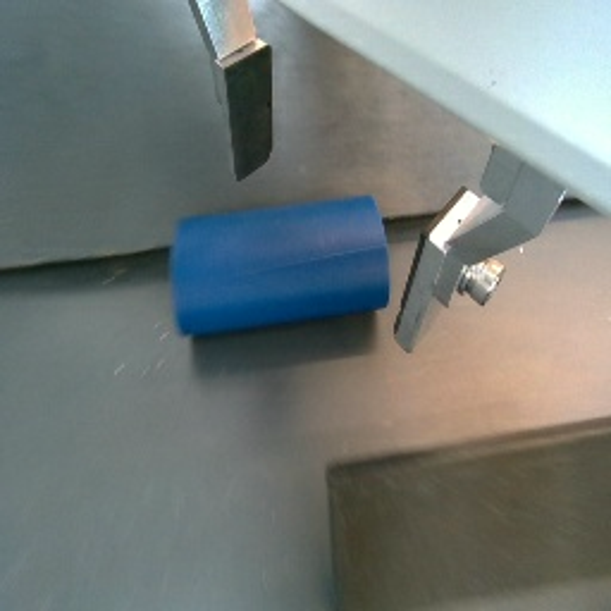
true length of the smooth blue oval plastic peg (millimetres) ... 96
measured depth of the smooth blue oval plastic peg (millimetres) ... 170
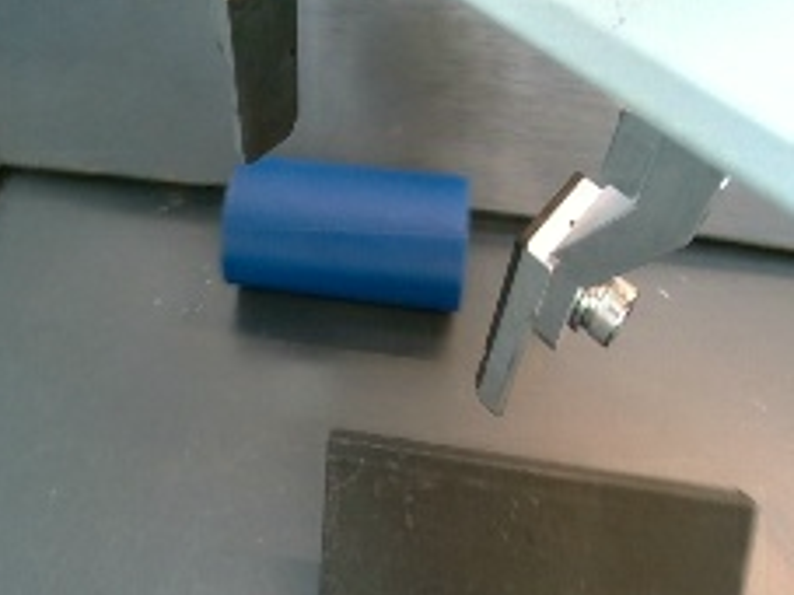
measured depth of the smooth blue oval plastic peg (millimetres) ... 220
